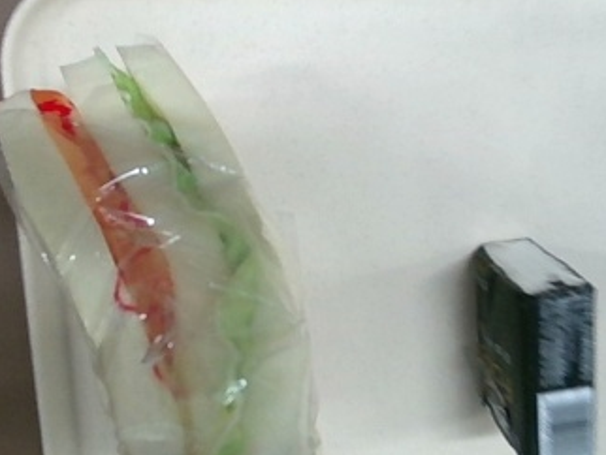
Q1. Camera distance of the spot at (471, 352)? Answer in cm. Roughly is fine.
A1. 31

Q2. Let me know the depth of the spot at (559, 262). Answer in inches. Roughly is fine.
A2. 11

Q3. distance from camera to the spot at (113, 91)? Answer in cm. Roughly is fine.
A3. 15

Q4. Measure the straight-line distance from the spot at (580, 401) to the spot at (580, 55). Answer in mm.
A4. 131

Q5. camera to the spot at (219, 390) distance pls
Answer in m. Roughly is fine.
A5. 0.12

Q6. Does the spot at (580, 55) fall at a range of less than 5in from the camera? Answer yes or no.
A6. No

